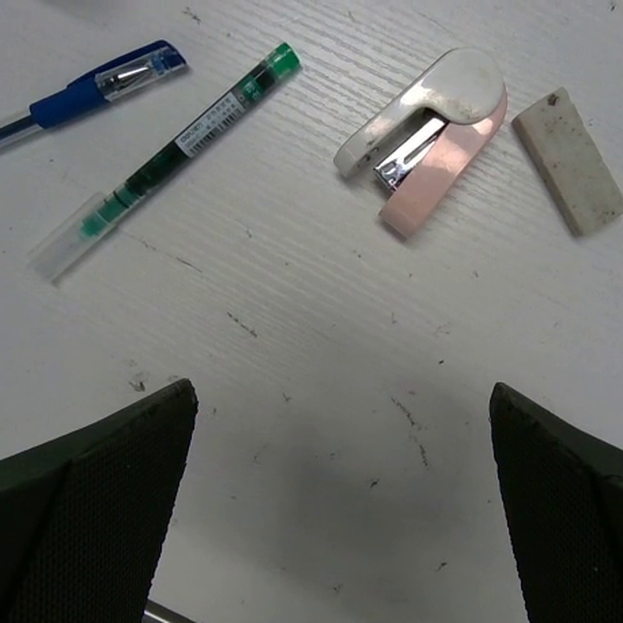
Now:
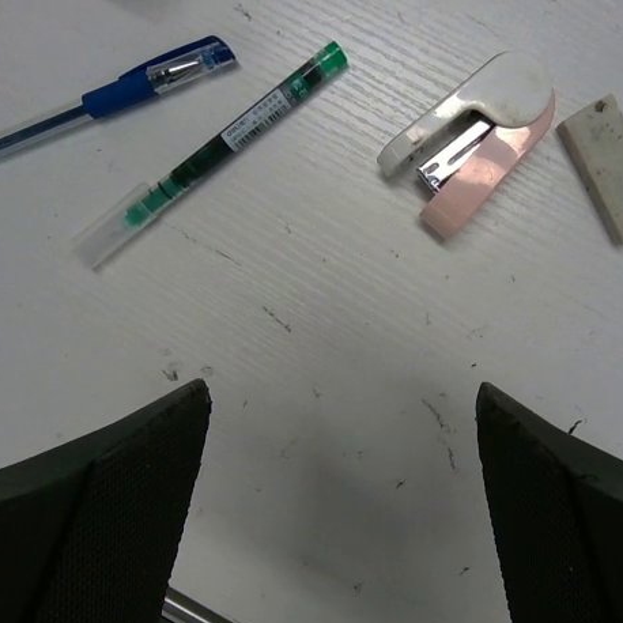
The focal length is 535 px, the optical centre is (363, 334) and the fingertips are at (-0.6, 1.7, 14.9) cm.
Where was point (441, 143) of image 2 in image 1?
[397, 141]
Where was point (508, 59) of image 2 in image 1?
[458, 55]
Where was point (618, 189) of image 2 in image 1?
[574, 181]
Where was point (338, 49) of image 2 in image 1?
[289, 50]
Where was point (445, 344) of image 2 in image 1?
[412, 342]
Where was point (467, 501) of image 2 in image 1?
[441, 497]
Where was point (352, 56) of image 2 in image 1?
[305, 57]
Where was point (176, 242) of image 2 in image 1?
[135, 252]
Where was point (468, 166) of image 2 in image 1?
[424, 164]
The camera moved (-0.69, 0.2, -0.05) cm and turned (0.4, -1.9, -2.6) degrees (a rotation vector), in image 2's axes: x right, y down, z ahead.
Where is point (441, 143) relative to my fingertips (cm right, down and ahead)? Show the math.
Match in image 1: (397, 141)
Lens distortion: small
With the camera's turn undone = (397, 141) rotated by (-0.4, 1.9, 2.6) degrees = (423, 147)
Parallax in x = 423 − 441 = -18 px
Pixels from centre = 423 − 363 = 60 px
Depth = (focal length × move right − pixels from centre × move ahead) / parallax = (535 × (-0.69) − 60 × (-0.05)) / (-18) = (-369.15 − (-3)) / (-18) = -366.15 / (-18) = 20.3 cm
Right of the camera = (x − centre x) × depth / focal length = (441 − 363) × 20.3 / 535 = 3.0 cm
Down from the camera = (y − centre y) × depth / focal length = (143 − 334) × 20.3 / 535 = -7.2 cm
Offset = (right, down, depth) − fingertips = (3.0, -7.2, 20.3) − (-0.6, 1.7, 14.9) = (3.6, -8.9, 5.4) cm
Is that point where the fingertips would close? no
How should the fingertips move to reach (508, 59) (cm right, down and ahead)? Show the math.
Match in image 1: (458, 55)
Lens distortion: small
With the camera's turn undone = (458, 55) rotated by (-0.4, 1.9, 2.6) degrees = (489, 63)
Parallax in x = 489 − 508 = -19 px
Pixels from centre = 489 − 363 = 126 px
Depth = (focal length × move right − pixels from centre × move ahead) / parallax = (535 × (-0.69) − 126 × (-0.05)) / (-19) = (-369.15 − (-6.3)) / (-19) = -362.85 / (-19) = 19.1 cm
Right of the camera ≈ 5.2 cm
Down from the camera ≈ -10.0 cm
Offset = (right, down, depth) − fingertips = (5.2, -10.0, 19.1) − (-0.6, 1.7, 14.9) = (5.8, -11.7, 4.2) cm
Is that point where the fingertips would close? no
